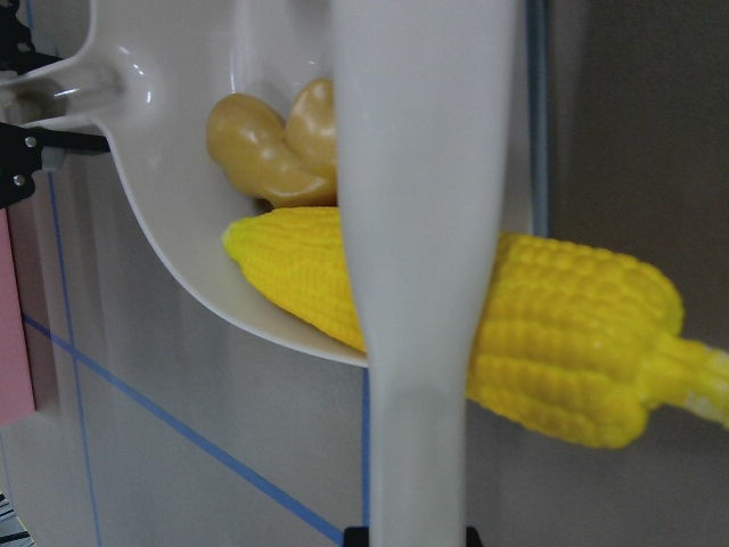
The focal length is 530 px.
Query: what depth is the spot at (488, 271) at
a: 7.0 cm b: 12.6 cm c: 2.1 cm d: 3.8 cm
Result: b
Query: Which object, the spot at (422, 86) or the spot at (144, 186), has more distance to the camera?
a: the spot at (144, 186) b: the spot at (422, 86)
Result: a
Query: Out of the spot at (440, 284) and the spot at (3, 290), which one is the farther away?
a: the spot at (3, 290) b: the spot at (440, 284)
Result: a
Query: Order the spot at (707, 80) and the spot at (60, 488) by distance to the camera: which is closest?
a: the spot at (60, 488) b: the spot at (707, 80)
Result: b
